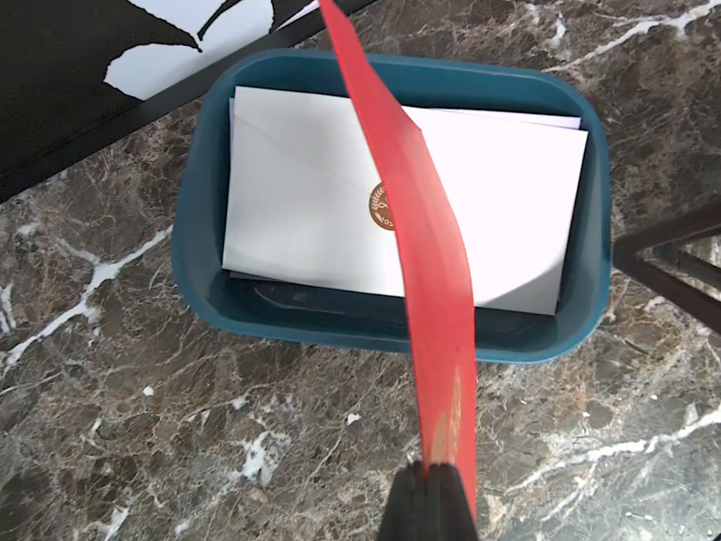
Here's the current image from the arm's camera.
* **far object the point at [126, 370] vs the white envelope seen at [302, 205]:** The point at [126, 370]
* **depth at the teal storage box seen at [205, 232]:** 28 cm
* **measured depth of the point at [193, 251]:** 27 cm
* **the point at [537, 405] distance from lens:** 28 cm
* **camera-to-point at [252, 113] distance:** 27 cm
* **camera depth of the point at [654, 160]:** 30 cm
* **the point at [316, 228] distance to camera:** 28 cm
